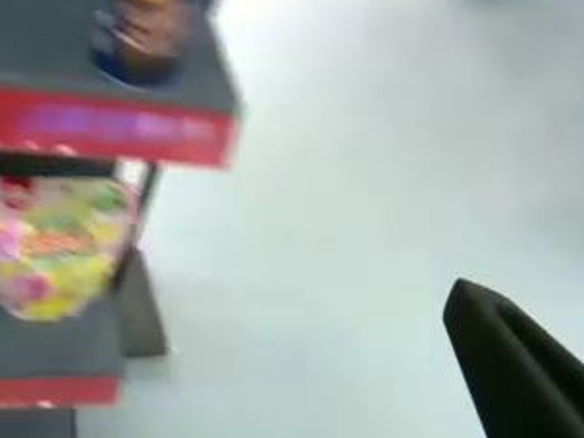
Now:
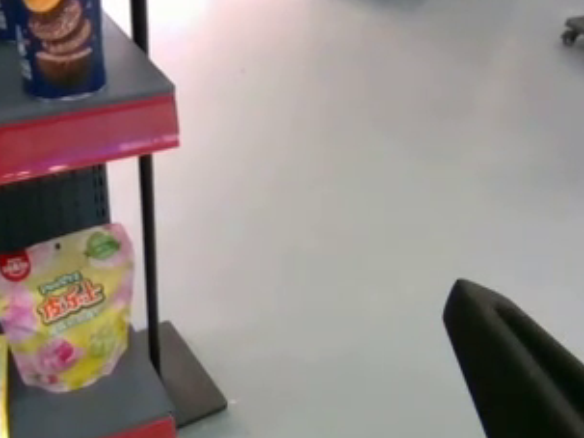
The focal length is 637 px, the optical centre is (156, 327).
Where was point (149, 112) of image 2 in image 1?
[209, 127]
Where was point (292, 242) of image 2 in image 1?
[282, 210]
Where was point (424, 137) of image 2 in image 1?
[442, 149]
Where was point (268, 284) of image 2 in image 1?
[246, 246]
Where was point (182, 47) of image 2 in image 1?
out of view
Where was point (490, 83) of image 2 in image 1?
[522, 115]
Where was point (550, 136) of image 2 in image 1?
[553, 189]
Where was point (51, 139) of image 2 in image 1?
[104, 124]
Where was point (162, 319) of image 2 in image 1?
[135, 246]
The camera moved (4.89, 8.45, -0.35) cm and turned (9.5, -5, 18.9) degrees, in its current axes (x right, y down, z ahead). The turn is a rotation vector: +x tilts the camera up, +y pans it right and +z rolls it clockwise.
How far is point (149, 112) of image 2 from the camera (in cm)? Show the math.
Match in image 1: (209, 127)
Lens distortion: small
With the camera's turn undone = (209, 127) rotated by (-9.5, 5, -18.9) degrees = (213, 221)
Disparity in y = 221 - 112 = 109 px
Pixels from centre = 221 - 327 = -106 px
Depth = (focal length · move down - pixels from centre · move ahead) / disparity = (637 · 8.45 - (-106) · (-0.35)) / 109 = (5382.65 - 37.1) / 109 = 5345.55 / 109 = 49.0 cm
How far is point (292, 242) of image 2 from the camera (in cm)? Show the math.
Match in image 1: (282, 210)
Lens distortion: small
With the camera's turn undone = (282, 210) rotated by (-9.5, 5, -18.9) degrees = (309, 271)
Disparity in y = 271 - 242 = 29 px
Pixels from centre = 271 - 327 = -56 px
Depth = (focal length · move down - pixels from centre · move ahead) / disparity = (637 · 8.45 - (-56) · (-0.35)) / 29 = (5382.65 - 19.6) / 29 = 5363.05 / 29 = 184.9 cm
